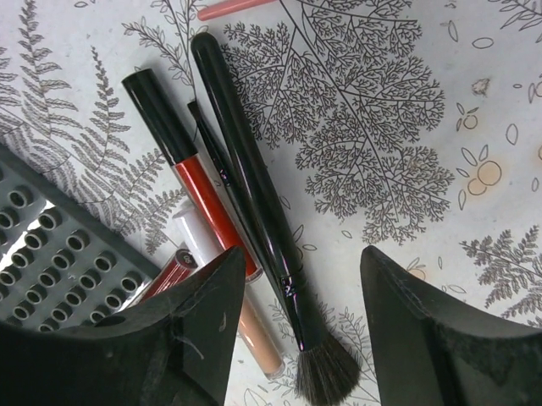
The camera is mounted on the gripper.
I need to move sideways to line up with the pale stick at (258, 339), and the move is 2.4 centimeters left.
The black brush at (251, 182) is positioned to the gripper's left.
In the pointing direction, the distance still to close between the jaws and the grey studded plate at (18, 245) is 2.1 centimeters.
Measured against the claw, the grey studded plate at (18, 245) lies left.
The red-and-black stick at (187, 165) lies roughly 6.1 centimeters from the fingertips.
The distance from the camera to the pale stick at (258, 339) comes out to 19.6 centimeters.
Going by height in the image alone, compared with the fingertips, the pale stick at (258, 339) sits lower.
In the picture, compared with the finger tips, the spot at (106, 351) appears lower.
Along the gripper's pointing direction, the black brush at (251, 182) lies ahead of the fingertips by 2.8 centimeters.
